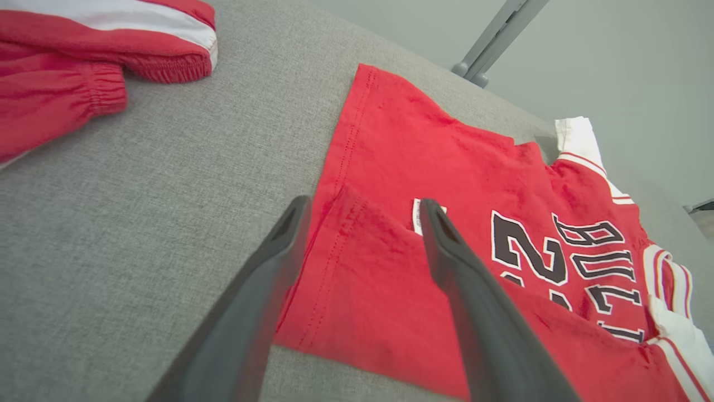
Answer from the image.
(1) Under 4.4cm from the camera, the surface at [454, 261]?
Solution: no
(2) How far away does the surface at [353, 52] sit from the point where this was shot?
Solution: 28.7cm
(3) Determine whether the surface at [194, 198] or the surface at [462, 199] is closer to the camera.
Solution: the surface at [194, 198]
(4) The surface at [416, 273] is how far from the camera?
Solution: 17.2cm
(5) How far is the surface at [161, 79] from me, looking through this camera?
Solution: 17.7cm
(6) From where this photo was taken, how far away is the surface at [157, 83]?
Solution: 18.1cm
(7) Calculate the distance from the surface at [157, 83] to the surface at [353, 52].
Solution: 18.6cm
